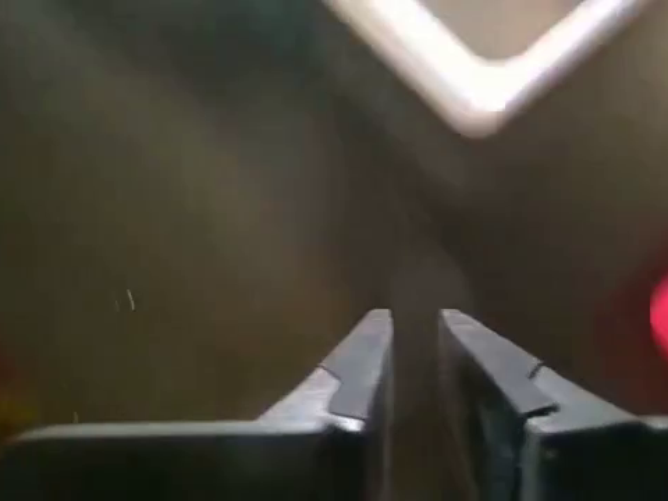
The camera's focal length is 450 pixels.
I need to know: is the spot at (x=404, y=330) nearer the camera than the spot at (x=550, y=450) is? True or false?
false

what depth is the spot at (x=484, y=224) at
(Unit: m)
0.249m

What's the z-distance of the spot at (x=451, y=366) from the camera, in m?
0.091m

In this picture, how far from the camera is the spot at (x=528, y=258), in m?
0.240m

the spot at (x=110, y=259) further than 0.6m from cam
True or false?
false

